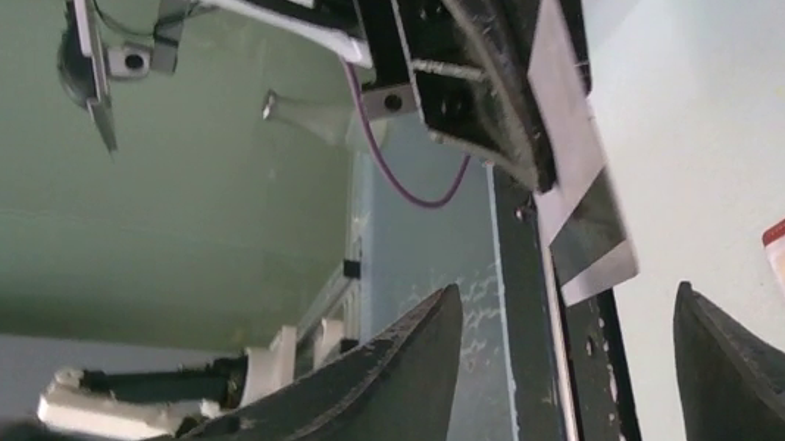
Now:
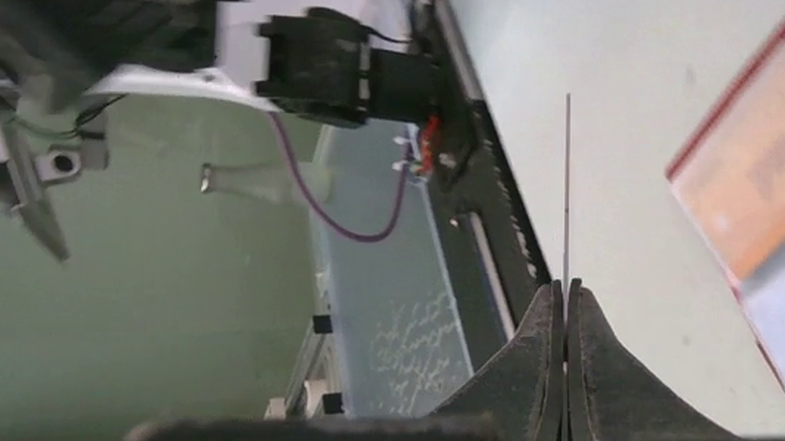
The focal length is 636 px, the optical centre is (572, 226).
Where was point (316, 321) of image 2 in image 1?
[347, 265]
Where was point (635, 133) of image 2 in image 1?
[735, 185]
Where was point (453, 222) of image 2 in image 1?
[517, 214]
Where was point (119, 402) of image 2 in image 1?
[129, 292]
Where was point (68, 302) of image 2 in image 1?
[101, 188]
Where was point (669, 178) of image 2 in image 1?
[766, 242]
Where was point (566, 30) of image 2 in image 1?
[680, 62]
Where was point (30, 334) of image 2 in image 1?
[59, 211]
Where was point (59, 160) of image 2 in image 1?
[131, 58]
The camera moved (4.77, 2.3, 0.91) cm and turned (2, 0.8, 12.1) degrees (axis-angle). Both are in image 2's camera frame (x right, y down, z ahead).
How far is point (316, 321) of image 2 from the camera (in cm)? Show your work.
Same point in image 1: (347, 265)
Lens distortion: small
Corrected for the turn = (347, 265) rotated by (-2, -0.8, -12.1) degrees = (352, 335)
Parallax in x = 352 - 316 = 36 px
Pixels from centre = 352 - 572 = -220 px
Depth = (focal length * move right - pixels from centre * move ahead) / parallax = (636 * 4.77 - (-220) * 0.91) / 36 = (3033.72 - (-200.2)) / 36 = 3233.92 / 36 = 89.8 cm
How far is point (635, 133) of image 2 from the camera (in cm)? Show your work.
Same point in image 1: (735, 185)
Lens distortion: small
Corrected for the turn = (735, 185) rotated by (-2, -0.8, -12.1) degrees = (715, 175)
Parallax in x = 715 - 635 = 80 px
Pixels from centre = 715 - 572 = 143 px
Depth = (focal length * move right - pixels from centre * move ahead) / parallax = (636 * 4.77 - 143 * 0.91) / 80 = (3033.72 - 130.13) / 80 = 2903.59 / 80 = 36.3 cm
